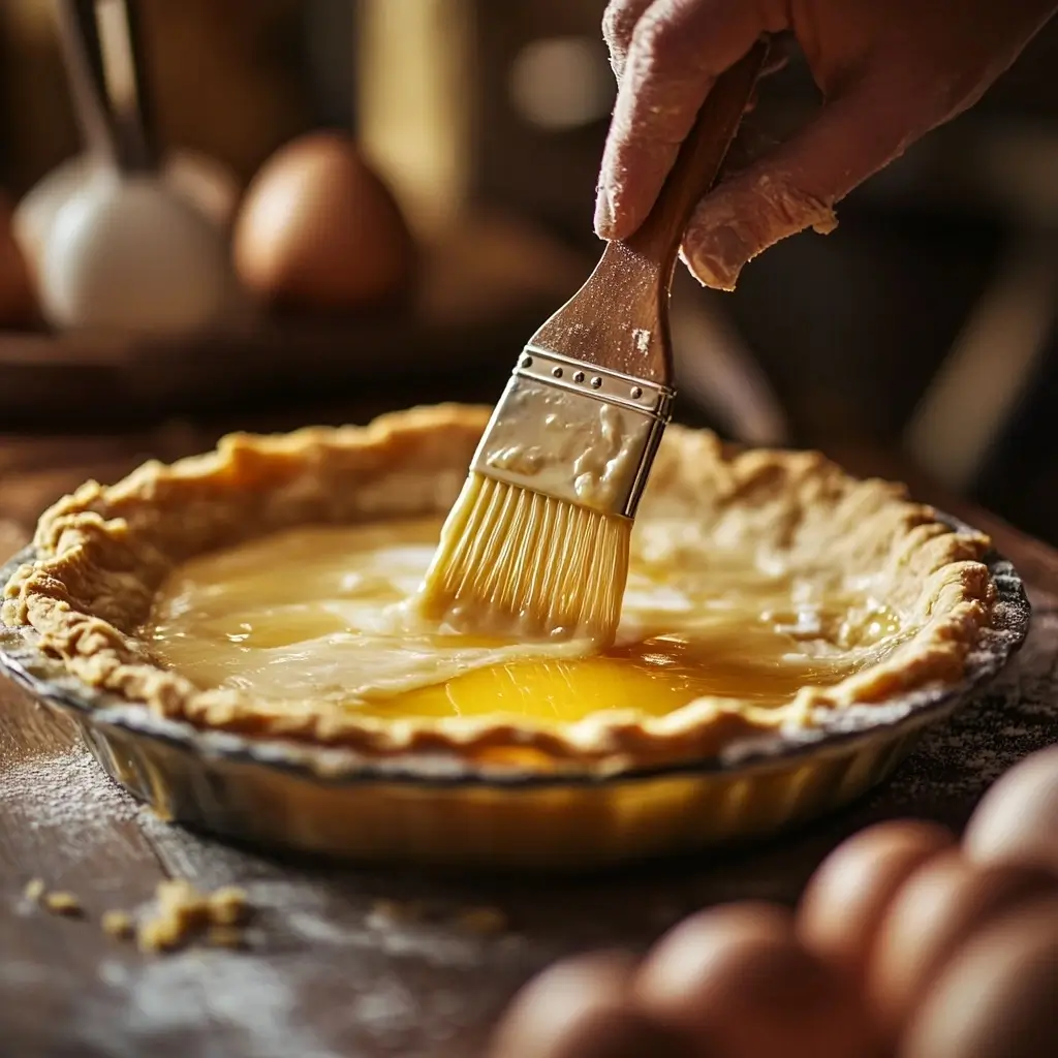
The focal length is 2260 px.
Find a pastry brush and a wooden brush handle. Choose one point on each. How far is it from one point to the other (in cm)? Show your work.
Pastry brush: pixel (582, 427), depth ≈ 61.6 cm
Wooden brush handle: pixel (651, 250), depth ≈ 61.6 cm
Difference across the image ≈ 5.2 cm
Depth difference = 61.6 − 61.6 = 0.0 cm
Total distance = √(difference across the image² + depth difference²) = √(5.2² + 0.0²) = 5.2 cm
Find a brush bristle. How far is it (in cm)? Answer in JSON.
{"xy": [527, 566], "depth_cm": 62.7}
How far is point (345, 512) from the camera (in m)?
0.747
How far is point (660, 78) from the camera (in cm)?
60.0
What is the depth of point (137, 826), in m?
0.560
